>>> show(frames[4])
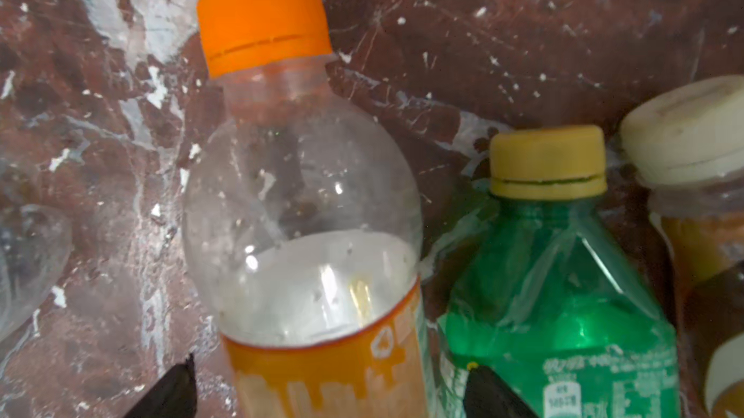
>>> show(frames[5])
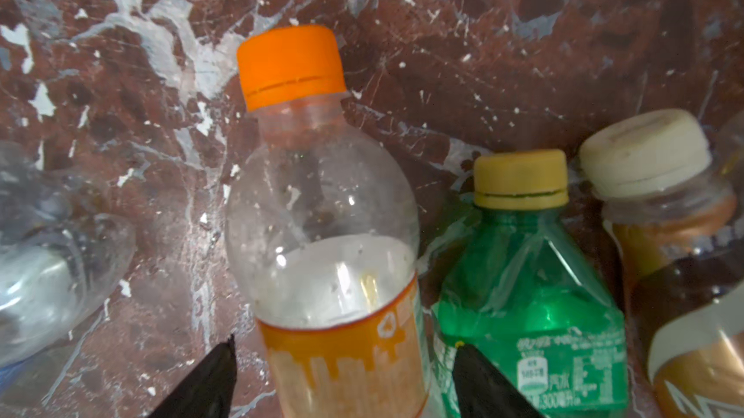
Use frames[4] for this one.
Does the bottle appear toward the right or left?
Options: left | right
right
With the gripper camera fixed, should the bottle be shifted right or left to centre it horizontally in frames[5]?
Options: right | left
left
